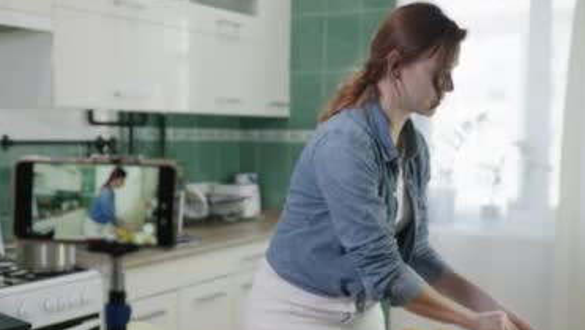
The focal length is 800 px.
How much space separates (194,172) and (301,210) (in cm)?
214

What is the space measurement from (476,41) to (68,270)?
2.04 meters

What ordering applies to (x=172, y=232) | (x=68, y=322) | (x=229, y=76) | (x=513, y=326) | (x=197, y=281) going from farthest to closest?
(x=229, y=76), (x=197, y=281), (x=68, y=322), (x=513, y=326), (x=172, y=232)

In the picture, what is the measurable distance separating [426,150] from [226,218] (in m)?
1.81

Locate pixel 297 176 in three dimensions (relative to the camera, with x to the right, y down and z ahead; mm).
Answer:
(11, 26, 1869)

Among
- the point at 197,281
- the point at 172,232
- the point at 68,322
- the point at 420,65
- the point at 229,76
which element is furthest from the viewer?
the point at 229,76

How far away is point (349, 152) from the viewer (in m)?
1.72

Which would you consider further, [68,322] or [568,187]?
[568,187]

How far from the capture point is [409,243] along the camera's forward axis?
2.00 m

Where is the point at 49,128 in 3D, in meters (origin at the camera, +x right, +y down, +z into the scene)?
(-0.93, -0.14, 3.05)

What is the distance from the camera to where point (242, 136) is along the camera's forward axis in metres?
4.26

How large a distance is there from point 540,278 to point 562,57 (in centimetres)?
95

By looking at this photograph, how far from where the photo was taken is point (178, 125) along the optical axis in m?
3.82

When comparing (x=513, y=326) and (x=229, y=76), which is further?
(x=229, y=76)

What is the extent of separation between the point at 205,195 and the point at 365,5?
1.21m

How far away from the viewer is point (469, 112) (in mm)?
3553

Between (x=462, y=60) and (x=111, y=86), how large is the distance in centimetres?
159

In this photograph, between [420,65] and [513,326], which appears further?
[420,65]

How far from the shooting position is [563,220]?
10.7 ft

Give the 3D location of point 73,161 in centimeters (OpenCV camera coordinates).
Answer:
(-20, 0, 74)

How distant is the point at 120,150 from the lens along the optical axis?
3.40m

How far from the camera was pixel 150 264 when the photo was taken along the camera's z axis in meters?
2.78

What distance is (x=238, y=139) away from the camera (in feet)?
13.9
